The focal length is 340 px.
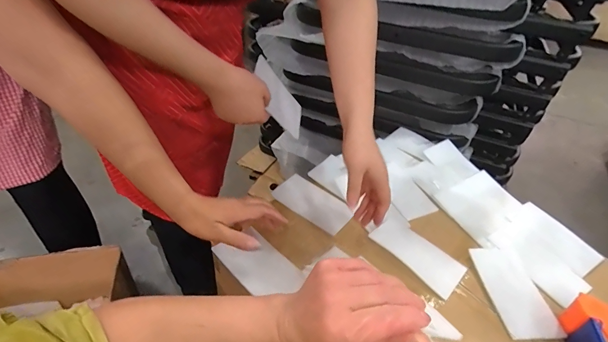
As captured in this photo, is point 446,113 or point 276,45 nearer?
point 446,113

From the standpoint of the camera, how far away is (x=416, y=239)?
0.577 meters

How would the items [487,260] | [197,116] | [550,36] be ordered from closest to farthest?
[487,260] → [197,116] → [550,36]

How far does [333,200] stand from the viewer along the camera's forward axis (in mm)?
637

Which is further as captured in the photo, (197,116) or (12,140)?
(12,140)

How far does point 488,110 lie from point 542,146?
4.624 feet

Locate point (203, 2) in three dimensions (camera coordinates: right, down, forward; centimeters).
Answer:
(-14.7, -24.8, 49.6)

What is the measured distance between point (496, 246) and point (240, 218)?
441 mm

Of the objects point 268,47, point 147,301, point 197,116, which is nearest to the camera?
point 147,301

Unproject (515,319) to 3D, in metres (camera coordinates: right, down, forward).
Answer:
(0.300, 0.211, 0.479)

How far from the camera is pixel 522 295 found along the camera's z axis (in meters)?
0.507

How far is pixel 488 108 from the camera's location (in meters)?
0.914

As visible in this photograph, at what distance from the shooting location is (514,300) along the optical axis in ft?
1.643

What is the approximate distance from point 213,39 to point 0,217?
1100 mm

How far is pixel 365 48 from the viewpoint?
1.620ft

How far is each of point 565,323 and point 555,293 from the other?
0.061m

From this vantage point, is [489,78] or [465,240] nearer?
[465,240]

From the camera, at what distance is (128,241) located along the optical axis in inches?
48.72

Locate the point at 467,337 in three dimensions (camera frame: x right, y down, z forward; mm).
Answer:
(223, 227, 460)

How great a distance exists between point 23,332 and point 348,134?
1.266ft

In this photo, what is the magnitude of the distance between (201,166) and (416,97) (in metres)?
0.579

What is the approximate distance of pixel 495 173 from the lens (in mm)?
1052

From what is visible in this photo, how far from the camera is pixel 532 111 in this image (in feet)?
2.959
